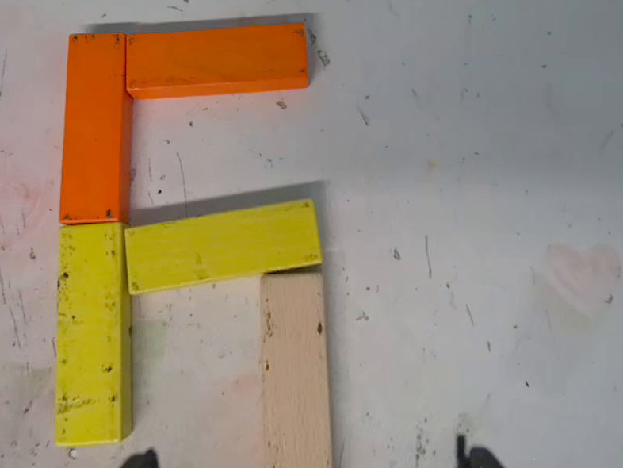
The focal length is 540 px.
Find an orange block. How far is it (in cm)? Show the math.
Position in the image: (248, 57)
Opposite edges: (126, 68), (308, 55)
Span in the image = √((308 - 126)² + (68 - 55)²) = 182 px
True span ≈ 9.1 cm
Depth = focal length × true span / span in the image = 540 × 9.1 / 182 = 27.0 cm
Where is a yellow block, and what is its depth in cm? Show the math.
Position in the image: (248, 242)
Opposite edges: (128, 262), (317, 231)
Span in the image = √((317 - 128)² + (262 - 231)²) = 192 px
True span ≈ 8.9 cm
Depth = focal length × true span / span in the image = 540 × 8.9 / 192 = 25.0 cm
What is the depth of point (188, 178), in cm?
27.0
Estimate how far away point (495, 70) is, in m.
0.28
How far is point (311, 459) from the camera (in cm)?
22.9
